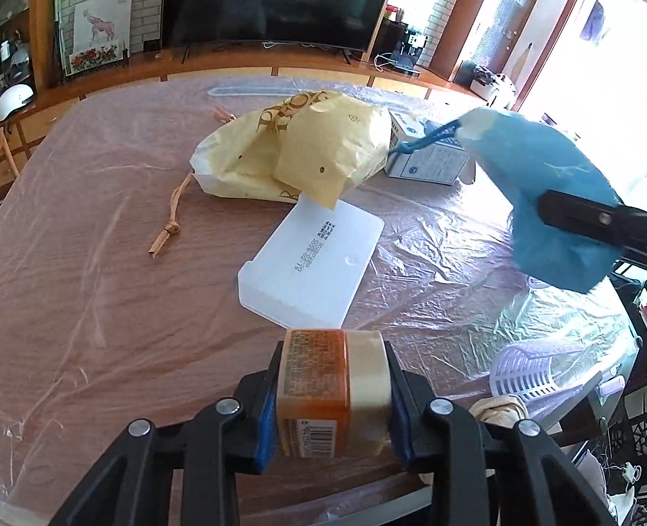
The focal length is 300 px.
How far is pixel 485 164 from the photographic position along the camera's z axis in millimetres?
154

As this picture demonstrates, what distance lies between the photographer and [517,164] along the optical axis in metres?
0.138

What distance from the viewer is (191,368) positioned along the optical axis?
0.399ft

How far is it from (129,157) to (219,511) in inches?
9.99

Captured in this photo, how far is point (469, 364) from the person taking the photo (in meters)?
0.153

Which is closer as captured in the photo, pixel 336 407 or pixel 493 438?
pixel 493 438

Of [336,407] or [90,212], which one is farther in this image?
[90,212]

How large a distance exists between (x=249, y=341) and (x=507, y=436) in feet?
0.381

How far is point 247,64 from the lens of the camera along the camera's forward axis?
1205mm

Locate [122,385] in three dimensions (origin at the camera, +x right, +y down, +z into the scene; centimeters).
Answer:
(-9.5, 5.5, 10.7)

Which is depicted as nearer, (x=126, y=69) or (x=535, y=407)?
(x=535, y=407)

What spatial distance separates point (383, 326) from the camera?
0.156 meters

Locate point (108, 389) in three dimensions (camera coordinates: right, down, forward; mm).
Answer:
(-102, 57, 103)

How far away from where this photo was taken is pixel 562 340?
18.0 cm

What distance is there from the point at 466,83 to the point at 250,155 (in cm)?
254.7

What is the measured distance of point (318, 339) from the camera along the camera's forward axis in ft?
0.369

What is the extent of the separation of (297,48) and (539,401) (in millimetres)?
1951

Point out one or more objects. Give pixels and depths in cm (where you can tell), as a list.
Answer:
- small orange-labelled jar (330, 391): 9.2 cm
- tan cord (171, 221)
- yellow paper bag (297, 144): 16.3 cm
- small blue-and-white carton (432, 158): 23.0 cm
- white plastic tray lid (311, 260)
- table (69, 304)
